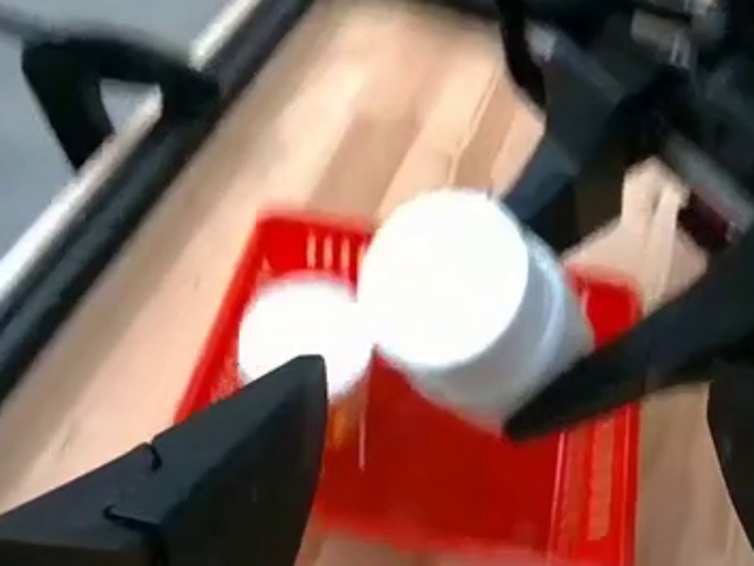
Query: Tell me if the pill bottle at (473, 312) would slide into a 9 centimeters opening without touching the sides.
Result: Yes
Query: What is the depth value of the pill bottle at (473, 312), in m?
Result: 0.130 meters
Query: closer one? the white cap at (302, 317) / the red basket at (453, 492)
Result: The white cap
